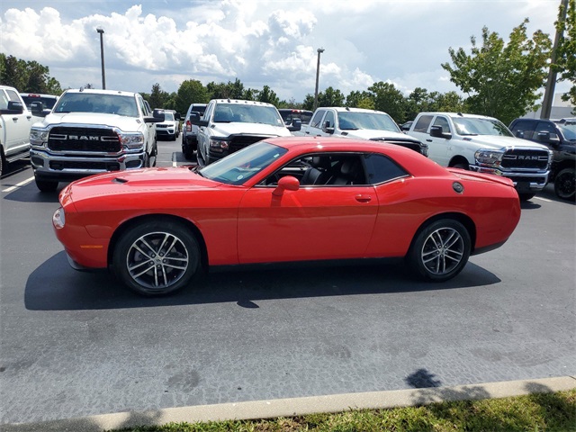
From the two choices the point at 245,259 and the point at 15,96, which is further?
the point at 15,96

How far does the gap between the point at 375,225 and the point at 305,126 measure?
33.9 feet

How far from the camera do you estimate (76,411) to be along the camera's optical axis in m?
2.84

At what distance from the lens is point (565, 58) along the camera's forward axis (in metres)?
18.1

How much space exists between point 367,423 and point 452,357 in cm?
126

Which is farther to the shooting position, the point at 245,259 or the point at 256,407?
the point at 245,259

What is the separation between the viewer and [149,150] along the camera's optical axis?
10773 millimetres

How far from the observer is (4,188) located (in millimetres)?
9742

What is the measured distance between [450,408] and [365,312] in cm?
154

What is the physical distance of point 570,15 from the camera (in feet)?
57.7

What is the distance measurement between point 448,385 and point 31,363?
114 inches

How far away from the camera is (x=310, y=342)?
152 inches

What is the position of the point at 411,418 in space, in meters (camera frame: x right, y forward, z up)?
(0.74, 2.86, -1.21)

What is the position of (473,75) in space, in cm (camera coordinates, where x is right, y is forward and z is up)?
(964, 2494, 731)

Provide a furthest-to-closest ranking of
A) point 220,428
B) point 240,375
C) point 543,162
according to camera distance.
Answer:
point 543,162, point 240,375, point 220,428

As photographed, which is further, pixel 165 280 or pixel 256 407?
pixel 165 280

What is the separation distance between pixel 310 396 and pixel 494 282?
11.1 ft

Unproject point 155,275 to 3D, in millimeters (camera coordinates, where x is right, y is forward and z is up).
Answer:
(-1243, 4500, -560)

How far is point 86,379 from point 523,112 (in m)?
26.1

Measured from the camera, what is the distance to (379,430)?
2.75m

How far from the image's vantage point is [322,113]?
45.3ft

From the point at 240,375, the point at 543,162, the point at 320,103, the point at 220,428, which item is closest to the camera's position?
the point at 220,428

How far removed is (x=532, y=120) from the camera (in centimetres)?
1377
